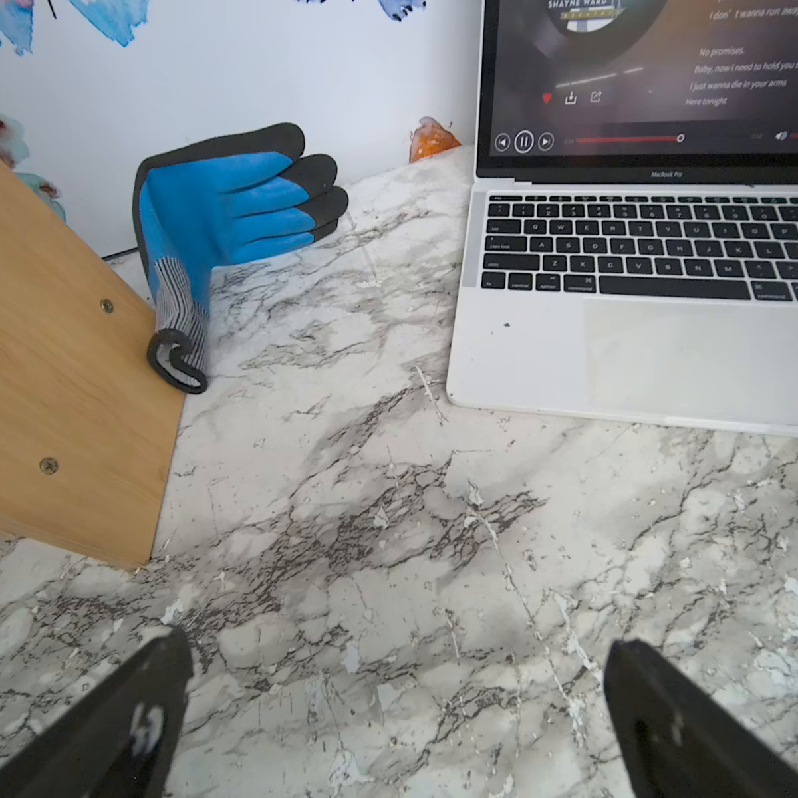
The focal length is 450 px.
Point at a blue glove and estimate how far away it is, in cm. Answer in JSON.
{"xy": [231, 201], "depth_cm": 32.9}
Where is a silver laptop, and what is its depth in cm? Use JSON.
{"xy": [705, 275], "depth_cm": 30.4}
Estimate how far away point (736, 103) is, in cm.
31.3
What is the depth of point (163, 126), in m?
0.373
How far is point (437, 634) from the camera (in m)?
0.218
